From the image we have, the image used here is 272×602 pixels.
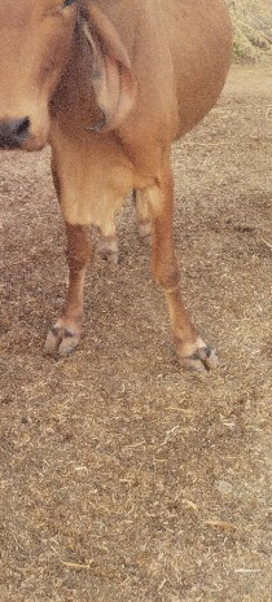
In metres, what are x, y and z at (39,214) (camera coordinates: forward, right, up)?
(4.96, -0.59, 0.53)

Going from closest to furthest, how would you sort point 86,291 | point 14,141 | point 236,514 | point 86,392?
point 14,141, point 236,514, point 86,392, point 86,291

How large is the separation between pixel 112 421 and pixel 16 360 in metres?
0.60

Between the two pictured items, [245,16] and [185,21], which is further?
[245,16]

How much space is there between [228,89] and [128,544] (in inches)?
237

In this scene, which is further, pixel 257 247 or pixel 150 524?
pixel 257 247

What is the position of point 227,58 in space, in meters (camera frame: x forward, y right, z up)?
(4.34, 0.50, 1.31)

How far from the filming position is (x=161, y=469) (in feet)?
9.72

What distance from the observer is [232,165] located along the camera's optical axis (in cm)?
578

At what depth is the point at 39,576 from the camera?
2.55 m

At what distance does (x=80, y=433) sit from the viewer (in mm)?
3143

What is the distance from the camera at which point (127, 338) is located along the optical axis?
3744mm

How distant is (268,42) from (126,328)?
629 centimetres

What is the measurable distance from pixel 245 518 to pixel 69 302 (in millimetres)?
1340

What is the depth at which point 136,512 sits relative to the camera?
278cm

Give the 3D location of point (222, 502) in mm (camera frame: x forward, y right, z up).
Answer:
(2825, 286, -669)

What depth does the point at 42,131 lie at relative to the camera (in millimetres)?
2361

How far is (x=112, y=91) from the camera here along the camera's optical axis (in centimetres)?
278

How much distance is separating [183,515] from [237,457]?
35cm

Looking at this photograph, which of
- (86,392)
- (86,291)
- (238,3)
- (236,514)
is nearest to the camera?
(236,514)

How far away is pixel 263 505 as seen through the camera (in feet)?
9.26

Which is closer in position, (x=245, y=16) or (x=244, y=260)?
(x=244, y=260)

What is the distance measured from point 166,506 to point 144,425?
1.44ft
